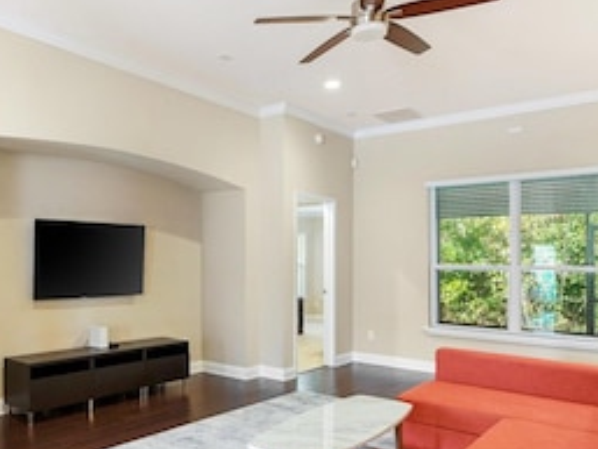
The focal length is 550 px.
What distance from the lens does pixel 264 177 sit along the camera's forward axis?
6.41m

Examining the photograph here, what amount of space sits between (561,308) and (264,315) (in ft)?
10.5

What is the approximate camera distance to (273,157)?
20.9ft

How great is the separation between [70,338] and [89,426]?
114cm

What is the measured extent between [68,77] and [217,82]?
1.62 metres

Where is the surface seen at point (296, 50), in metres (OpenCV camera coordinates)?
(-0.08, -1.43, 4.77)

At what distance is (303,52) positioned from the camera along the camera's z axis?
484 cm

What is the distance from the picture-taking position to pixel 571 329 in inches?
255

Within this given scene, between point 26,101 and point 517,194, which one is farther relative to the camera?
point 517,194

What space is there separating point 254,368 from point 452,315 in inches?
98.8

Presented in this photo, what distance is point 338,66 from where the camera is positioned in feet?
17.1

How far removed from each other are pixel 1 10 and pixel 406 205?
5.11 m

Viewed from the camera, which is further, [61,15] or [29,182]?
[29,182]

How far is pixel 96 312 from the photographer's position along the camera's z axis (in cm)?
531

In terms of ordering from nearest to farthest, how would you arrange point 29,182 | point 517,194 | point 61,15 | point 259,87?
point 61,15, point 29,182, point 259,87, point 517,194

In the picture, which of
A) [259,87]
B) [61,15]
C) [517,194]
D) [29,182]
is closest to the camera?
[61,15]

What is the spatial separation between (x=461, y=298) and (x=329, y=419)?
13.5 ft

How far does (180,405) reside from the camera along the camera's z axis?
4931 mm

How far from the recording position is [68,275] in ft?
16.2

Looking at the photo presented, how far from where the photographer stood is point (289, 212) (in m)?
6.40

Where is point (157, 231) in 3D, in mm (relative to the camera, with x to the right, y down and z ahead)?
(-1650, 88, 6061)

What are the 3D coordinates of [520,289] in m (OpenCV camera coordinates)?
(2.38, 0.77, 6.77)

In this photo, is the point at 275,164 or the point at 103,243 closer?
the point at 103,243
